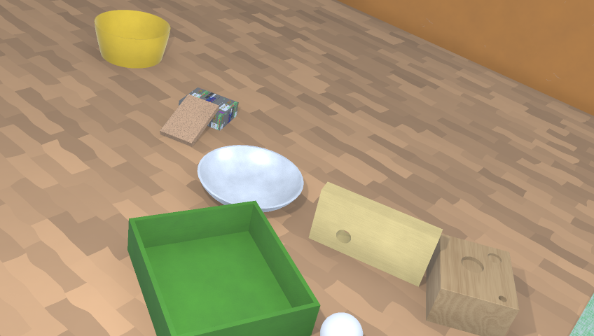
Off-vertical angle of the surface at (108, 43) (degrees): 10°
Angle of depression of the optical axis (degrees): 34°
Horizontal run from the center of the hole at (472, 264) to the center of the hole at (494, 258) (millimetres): 35 millimeters
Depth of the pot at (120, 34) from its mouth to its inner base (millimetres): 50 millimeters
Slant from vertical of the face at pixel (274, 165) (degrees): 43°
